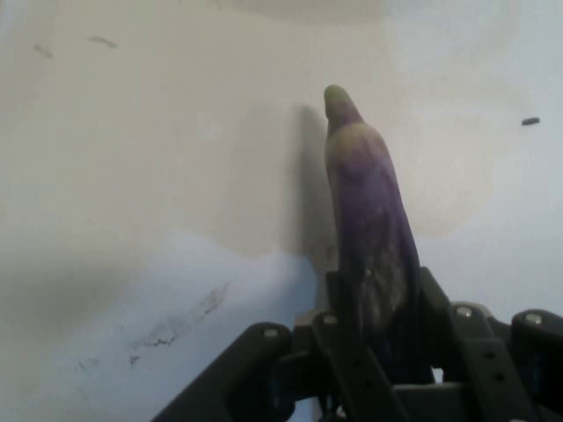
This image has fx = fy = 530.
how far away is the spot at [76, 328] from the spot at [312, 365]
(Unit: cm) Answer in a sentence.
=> The actual distance between the spot at [312, 365] and the spot at [76, 328] is close to 13.0 cm.
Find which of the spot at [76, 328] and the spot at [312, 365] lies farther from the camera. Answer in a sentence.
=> Of the two, the spot at [76, 328] and the spot at [312, 365], the farther is the spot at [76, 328].
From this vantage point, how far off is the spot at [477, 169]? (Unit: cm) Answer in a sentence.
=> Seen from the camera, the spot at [477, 169] lies at a depth of 24.0 cm.
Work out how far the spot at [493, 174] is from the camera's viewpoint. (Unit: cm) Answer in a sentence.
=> The depth of the spot at [493, 174] is 24.1 cm.
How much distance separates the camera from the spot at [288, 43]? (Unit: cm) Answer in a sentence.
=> The spot at [288, 43] lies at roughly 23.5 cm from the camera.
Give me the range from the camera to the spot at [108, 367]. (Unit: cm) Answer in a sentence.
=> Relative to the camera, the spot at [108, 367] sits at a depth of 22.4 cm.
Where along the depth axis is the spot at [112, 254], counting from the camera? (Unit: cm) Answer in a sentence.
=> From where the picture was taken, the spot at [112, 254] is about 22.5 cm away.
